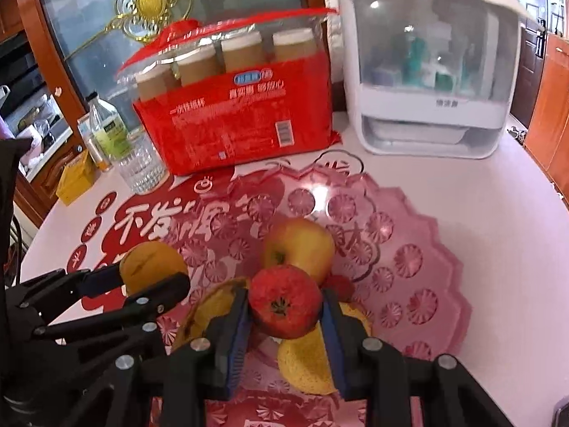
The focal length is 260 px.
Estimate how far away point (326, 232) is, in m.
0.21
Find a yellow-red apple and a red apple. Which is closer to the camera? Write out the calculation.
Yellow-red apple: pixel (301, 246), depth ≈ 20.1 cm
Red apple: pixel (286, 301), depth ≈ 10.6 cm
Depths: 10.6 < 20.1
Closer to the camera: red apple
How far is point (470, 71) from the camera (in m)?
0.22
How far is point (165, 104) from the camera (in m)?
0.30
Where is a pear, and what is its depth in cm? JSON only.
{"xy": [309, 364], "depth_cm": 14.8}
